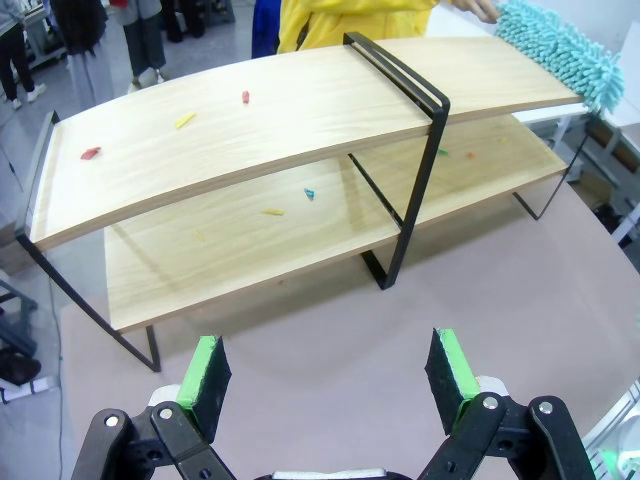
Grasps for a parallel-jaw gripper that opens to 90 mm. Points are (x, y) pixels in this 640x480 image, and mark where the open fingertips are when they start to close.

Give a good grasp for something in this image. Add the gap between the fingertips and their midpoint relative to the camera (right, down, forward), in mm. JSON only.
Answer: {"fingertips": [[373, 81], [429, 78]], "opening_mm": 72, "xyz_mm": [94, -189, 378]}

